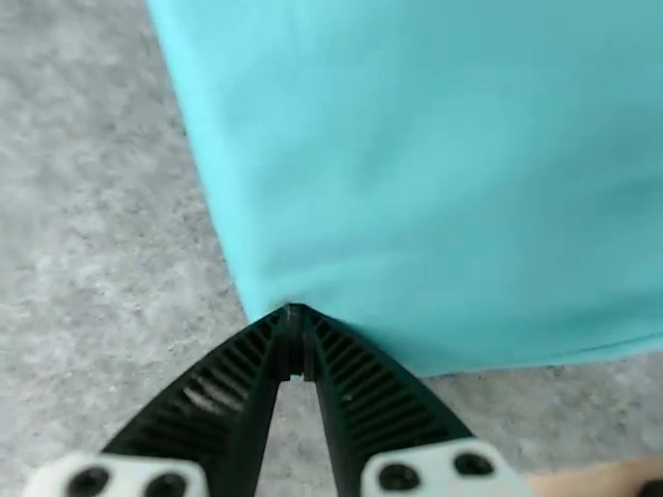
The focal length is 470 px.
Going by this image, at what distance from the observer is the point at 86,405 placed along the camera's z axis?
0.154 m

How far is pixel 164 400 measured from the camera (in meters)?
0.092

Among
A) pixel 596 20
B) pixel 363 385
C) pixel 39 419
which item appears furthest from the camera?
pixel 39 419

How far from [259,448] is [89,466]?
0.120 feet

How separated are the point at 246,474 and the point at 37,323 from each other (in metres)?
0.093

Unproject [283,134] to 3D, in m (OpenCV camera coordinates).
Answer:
(-0.009, -0.029, 0.125)

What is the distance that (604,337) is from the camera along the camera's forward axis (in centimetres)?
13.8

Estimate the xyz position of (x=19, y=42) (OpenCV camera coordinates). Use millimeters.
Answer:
(-76, -50, 119)

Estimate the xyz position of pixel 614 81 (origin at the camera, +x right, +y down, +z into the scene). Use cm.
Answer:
(7.6, -4.1, 12.1)

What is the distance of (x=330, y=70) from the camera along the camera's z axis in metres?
0.122

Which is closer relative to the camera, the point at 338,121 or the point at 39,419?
the point at 338,121

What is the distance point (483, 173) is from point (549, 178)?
0.018 meters

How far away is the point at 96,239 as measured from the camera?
0.135m

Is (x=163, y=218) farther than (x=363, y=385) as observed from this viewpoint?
Yes

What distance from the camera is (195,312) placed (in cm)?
14.3

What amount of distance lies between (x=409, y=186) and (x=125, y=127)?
0.077 metres

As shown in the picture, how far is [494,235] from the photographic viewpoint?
132 millimetres

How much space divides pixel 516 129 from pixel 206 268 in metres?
0.094

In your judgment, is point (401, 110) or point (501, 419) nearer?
point (401, 110)

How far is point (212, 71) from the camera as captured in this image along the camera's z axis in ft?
0.397

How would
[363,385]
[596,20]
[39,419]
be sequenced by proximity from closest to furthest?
[363,385] < [596,20] < [39,419]

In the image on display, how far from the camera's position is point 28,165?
5.05 inches

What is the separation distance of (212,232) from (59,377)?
0.235 ft
